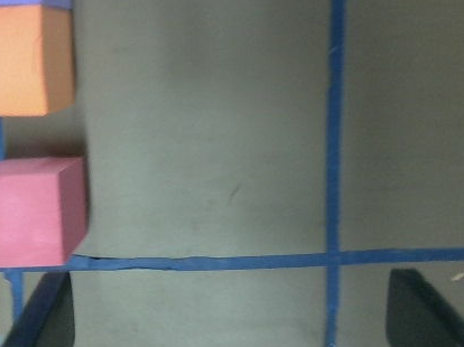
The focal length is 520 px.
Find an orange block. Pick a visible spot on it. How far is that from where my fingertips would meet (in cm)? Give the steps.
Where the fingertips would meet: at (229, 278), depth ≈ 15.9 cm
Orange block: at (9, 52), depth ≈ 29.7 cm
Forward = object depth - fingertip depth = 29.7 - 15.9 = 13.8 cm
Right of the fingertips ≈ -11.5 cm
Down from the fingertips ≈ -9.5 cm
Total distance = sqrt(forward^2 + right^2 + down^2) = sqrt(13.8^2 + (-11.5)^2 + (-9.5)^2) = 20.3 cm
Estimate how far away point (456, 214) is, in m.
0.36
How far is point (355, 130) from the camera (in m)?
0.35
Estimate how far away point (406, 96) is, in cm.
34.6
